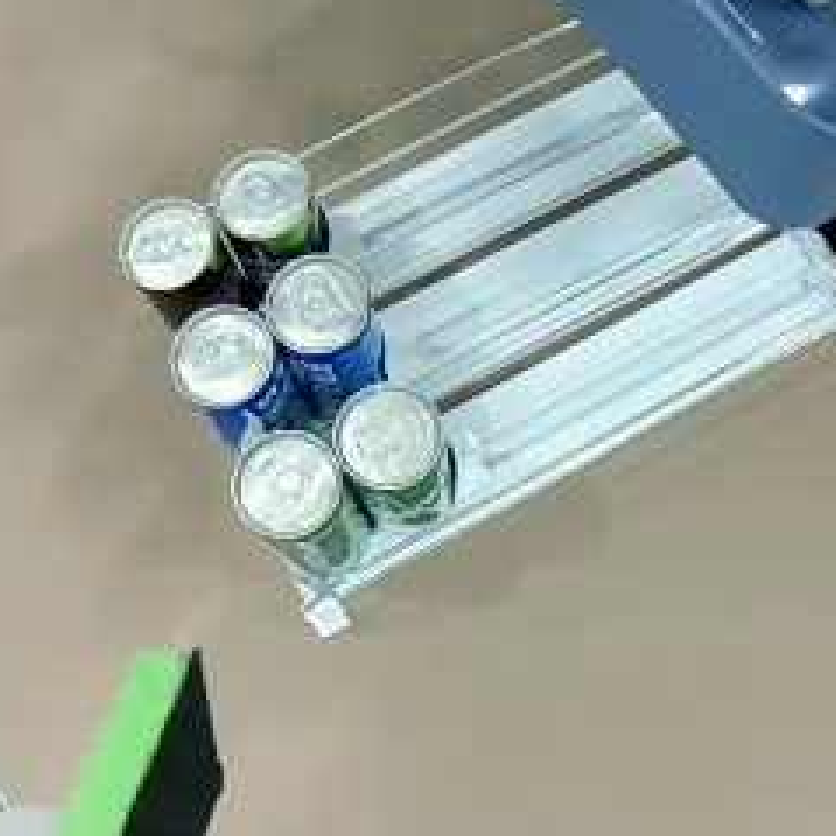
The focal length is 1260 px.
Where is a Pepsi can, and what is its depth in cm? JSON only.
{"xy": [323, 299], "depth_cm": 60.7}
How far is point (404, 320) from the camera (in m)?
0.75
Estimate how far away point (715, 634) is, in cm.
69.6
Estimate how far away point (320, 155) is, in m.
0.79
